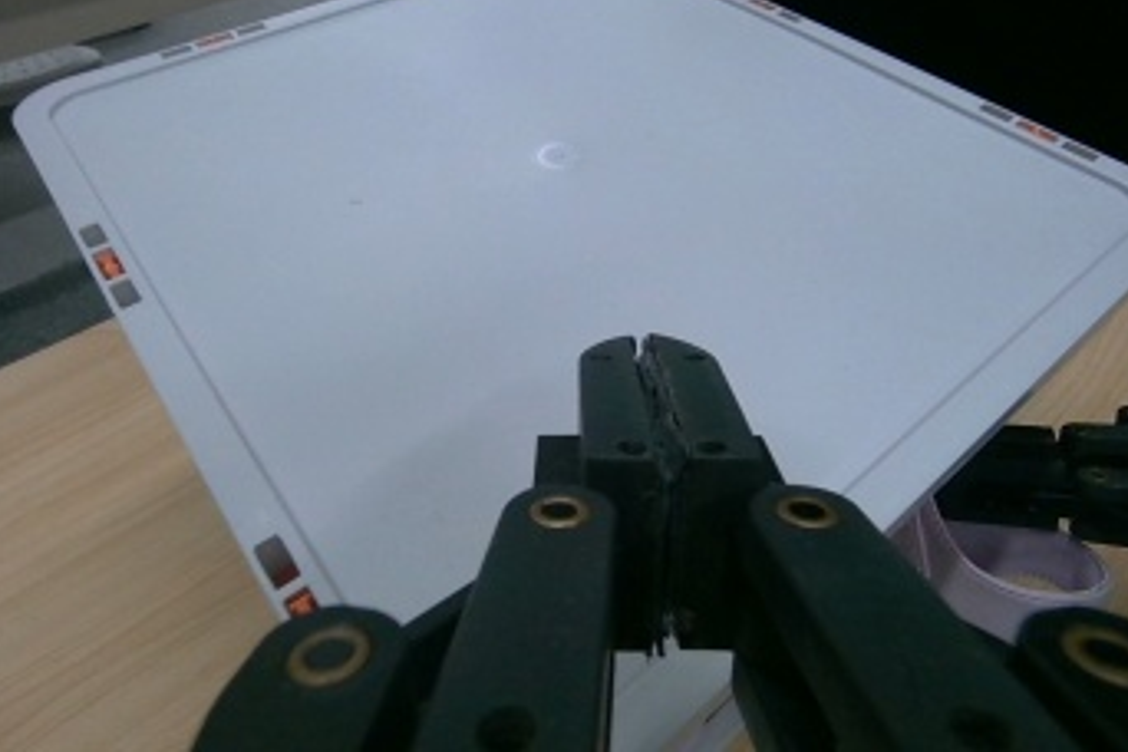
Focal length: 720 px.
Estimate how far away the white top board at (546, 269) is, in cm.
18.9
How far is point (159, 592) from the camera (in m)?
0.292
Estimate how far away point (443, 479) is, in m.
0.135
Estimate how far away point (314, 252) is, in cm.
17.6
